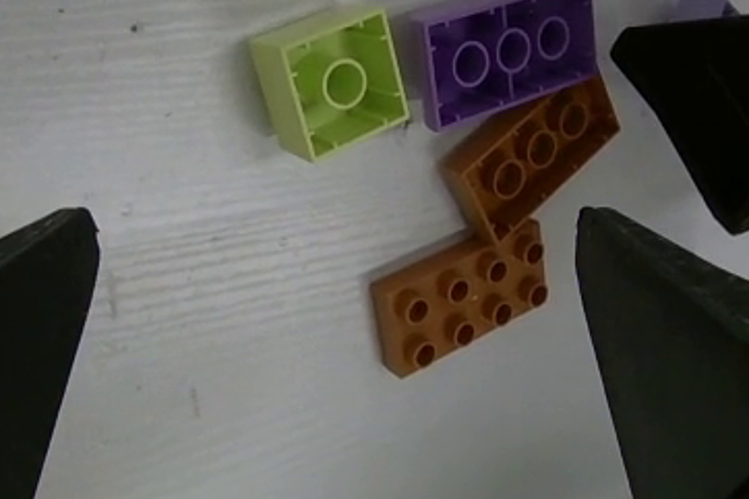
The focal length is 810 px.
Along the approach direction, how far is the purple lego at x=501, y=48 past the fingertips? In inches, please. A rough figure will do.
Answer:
roughly 4 in
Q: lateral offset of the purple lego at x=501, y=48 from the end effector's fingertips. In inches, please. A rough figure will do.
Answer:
2 in to the right
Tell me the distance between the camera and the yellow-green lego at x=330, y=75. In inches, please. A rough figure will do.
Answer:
roughly 8 in
